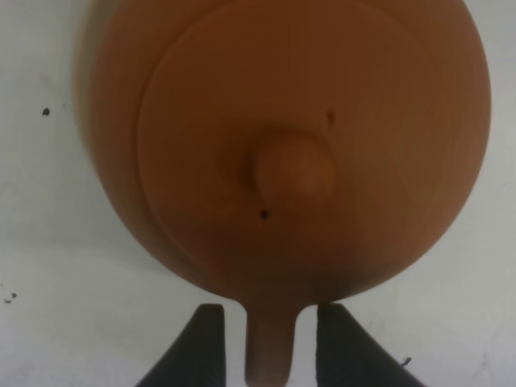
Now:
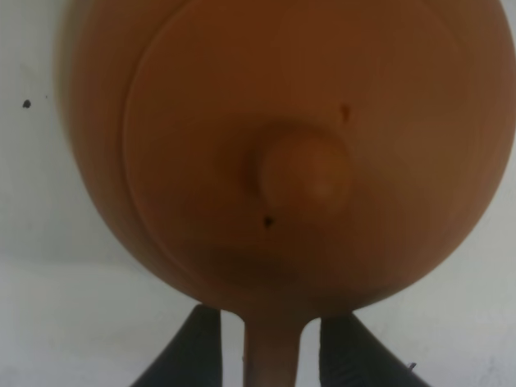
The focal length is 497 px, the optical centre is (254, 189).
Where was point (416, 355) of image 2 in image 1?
[410, 350]
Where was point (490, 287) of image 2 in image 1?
[480, 282]
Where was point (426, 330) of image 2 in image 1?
[420, 325]
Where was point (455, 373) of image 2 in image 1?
[449, 368]
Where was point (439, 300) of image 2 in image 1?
[431, 295]
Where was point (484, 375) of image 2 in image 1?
[477, 370]
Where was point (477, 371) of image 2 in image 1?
[470, 366]
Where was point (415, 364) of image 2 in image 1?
[410, 359]
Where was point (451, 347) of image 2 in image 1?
[444, 342]
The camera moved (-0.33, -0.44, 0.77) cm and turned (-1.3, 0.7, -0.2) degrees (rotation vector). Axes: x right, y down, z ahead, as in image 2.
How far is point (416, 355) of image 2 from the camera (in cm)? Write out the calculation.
In image 1: (410, 350)
Lens distortion: small
Without the rotation = (410, 350) rotated by (1.3, -0.7, 0.2) degrees = (402, 338)
Disparity in y = 338 − 355 = -17 px
Pixels from centre = 338 − 189 = 149 px
Depth = (focal length × move down − pixels from centre × move ahead) / disparity = (497 × (-0.44) − 149 × 0.77) / (-17) = (-218.68 − 114.73) / (-17) = -333.41 / (-17) = 19.6 cm
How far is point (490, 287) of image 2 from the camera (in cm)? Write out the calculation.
In image 1: (480, 282)
Lens distortion: small
Without the rotation = (480, 282) rotated by (1.3, -0.7, 0.2) degrees = (472, 271)
Disparity in x = 472 − 490 = -18 px
Pixels from centre = 472 − 254 = 218 px
Depth = (focal length × move right − pixels from centre × move ahead) / disparity = (497 × (-0.33) − 218 × 0.77) / (-18) = (-164.01 − 167.86) / (-18) = -331.87 / (-18) = 18.4 cm
